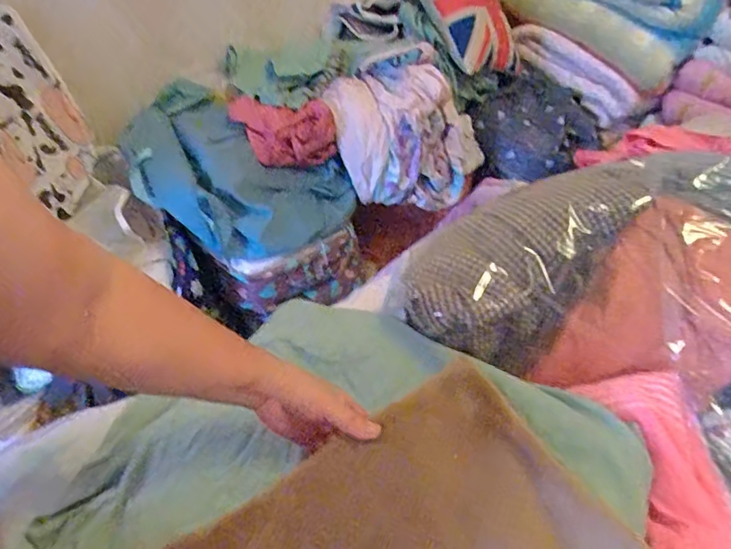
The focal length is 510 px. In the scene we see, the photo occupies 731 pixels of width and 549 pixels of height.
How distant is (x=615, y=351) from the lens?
552 mm

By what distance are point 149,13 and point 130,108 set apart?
0.251m

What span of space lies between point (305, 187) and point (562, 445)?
92.1 centimetres

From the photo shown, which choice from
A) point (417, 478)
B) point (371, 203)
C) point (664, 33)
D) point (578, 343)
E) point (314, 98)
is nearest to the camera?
point (417, 478)

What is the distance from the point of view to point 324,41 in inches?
56.10

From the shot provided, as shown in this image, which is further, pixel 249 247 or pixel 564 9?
pixel 564 9

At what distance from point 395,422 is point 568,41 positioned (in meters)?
1.664

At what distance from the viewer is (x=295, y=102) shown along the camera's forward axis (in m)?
1.227

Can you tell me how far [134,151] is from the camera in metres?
1.164

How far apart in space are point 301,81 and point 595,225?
957 mm

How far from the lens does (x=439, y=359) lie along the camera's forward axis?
549mm

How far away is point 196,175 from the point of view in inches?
43.61

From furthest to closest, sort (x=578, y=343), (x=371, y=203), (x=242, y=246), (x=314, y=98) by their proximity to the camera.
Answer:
(x=371, y=203)
(x=314, y=98)
(x=242, y=246)
(x=578, y=343)

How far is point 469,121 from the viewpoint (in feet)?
4.909

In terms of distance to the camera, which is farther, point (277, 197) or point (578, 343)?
point (277, 197)

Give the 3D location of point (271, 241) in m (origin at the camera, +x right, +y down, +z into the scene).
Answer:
(-0.207, -0.073, 1.137)

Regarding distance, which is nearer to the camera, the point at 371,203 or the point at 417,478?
the point at 417,478

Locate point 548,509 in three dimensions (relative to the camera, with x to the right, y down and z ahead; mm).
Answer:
(146, 187, 410)

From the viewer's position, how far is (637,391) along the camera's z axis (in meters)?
0.517

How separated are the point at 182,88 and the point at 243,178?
1.070 ft

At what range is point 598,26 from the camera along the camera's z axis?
5.407ft

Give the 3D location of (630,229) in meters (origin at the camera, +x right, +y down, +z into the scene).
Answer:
(0.288, -0.049, 0.559)

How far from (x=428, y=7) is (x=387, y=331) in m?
1.126
